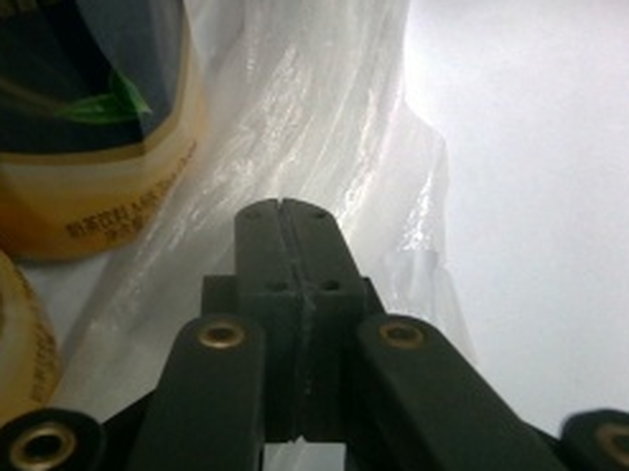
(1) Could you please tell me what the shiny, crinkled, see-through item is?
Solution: It is a piece of clear plastic, likely a plastic bag.
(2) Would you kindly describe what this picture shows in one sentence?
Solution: A closed dark gripper points over a crinkled translucent plastic bag on a white surface, with two yellowish packages with Chinese text at the left.
(3) Could you tell me how far apart the plastic bag seen at 299,70 and the spot at pixel 240,367 really are? I need it in m. Roughly is fine. Reply in plain English.
Solution: The direct distance between the plastic bag seen at 299,70 and the spot at pixel 240,367 works out to 0.10 m.
(4) How far is the spot at pixel 561,75 to the spot at pixel 485,294? I need it in m. Roughly is fine. Reply in plain English.
Solution: The distance separating the spot at pixel 561,75 and the spot at pixel 485,294 is roughly 0.07 m.
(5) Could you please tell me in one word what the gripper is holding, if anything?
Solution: Nothing
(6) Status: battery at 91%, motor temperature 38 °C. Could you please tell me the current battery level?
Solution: 91%
